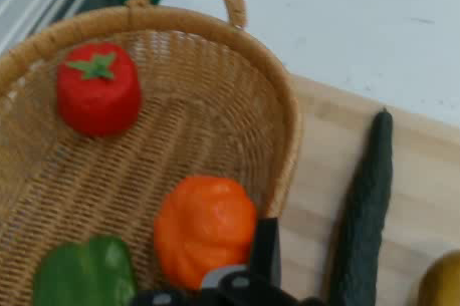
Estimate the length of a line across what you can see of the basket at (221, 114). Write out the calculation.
Real span ≈ 20.3 cm
Edges: (20, 43), (152, 245)
Span in the image = √((152 - 20)² + (245 - 43)²) = 241 px
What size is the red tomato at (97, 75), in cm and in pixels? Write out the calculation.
Real span ≈ 7.8 cm
Edges: (95, 43), (102, 134)
Span in the image = √((102 - 95)² + (134 - 43)²) = 91 px
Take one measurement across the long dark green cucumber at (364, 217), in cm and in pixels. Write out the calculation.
Real span ≈ 3.1 cm
Edges: (344, 215), (384, 220)
Span in the image = √((384 - 344)² + (220 - 215)²) = 40 px
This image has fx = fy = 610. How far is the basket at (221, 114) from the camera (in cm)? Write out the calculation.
Depth = focal length · real span / span in the image = 610 · 20.3 / 241 = 51.4 cm
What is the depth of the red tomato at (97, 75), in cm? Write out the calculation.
Depth = focal length · real span / span in the image = 610 · 7.8 / 91 = 52.3 cm
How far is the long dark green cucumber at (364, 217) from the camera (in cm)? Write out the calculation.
Depth = focal length · real span / span in the image = 610 · 3.1 / 40 = 47.3 cm
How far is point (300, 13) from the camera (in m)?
0.662
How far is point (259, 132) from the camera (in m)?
0.534
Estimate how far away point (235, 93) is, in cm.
55.4
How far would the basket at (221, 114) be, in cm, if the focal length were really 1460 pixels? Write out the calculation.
Depth = focal length · real span / span in the image = 1460 · 20.3 / 241 = 123.0 cm
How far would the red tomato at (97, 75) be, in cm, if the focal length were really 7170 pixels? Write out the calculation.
Depth = focal length · real span / span in the image = 7170 · 7.8 / 91 = 614.6 cm
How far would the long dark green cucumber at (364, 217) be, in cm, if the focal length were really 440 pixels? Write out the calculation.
Depth = focal length · real span / span in the image = 440 · 3.1 / 40 = 34.1 cm
